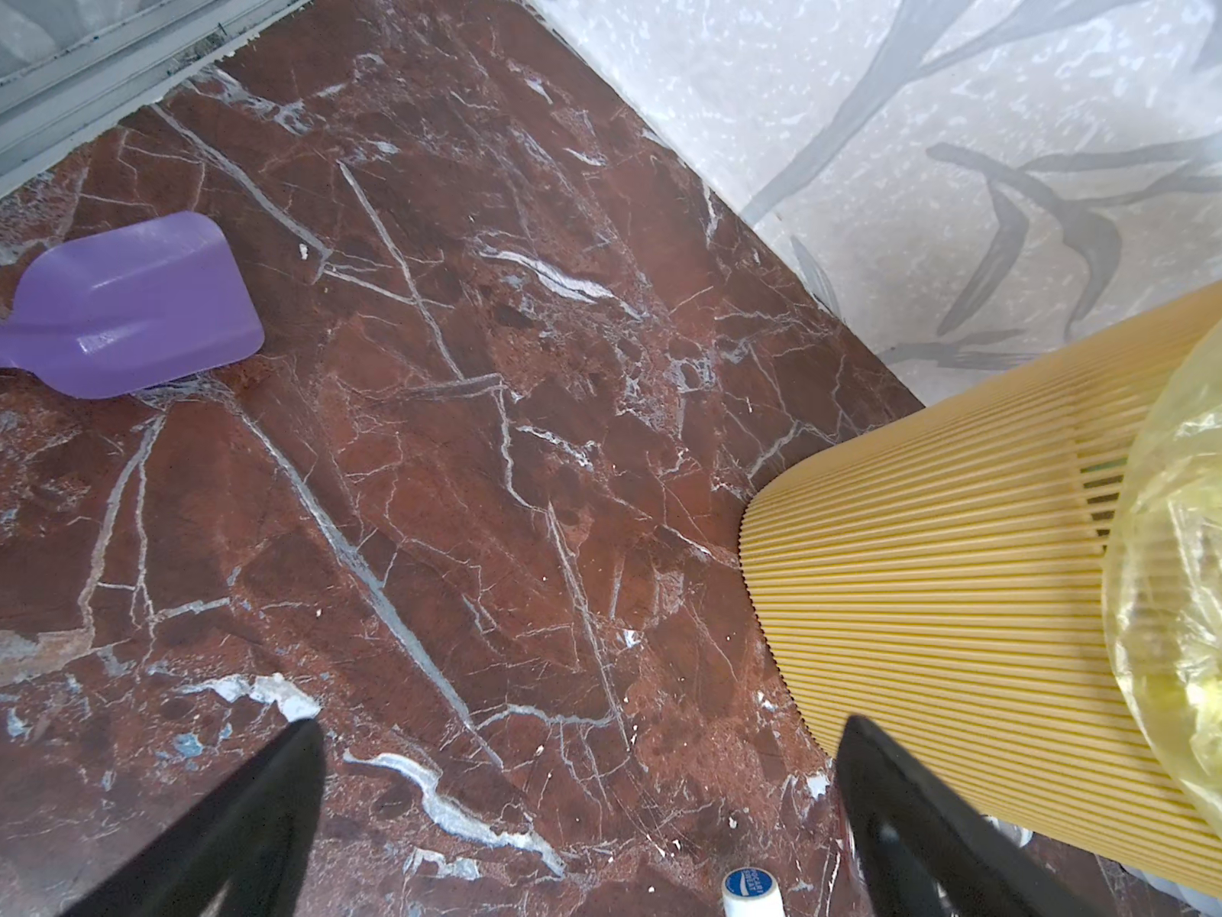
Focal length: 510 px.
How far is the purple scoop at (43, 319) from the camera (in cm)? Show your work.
True size ~ 5.4 cm
Opposite edges: (28, 266), (65, 394)
Size in pixels = sqrt((65 - 28)**2 + (394 - 266)**2) = 133 px
Depth = focal length * true size / size in pixels = 510 * 5.4 / 133 = 20.7 cm
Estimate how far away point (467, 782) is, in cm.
25.7
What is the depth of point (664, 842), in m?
0.29
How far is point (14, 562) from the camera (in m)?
0.20
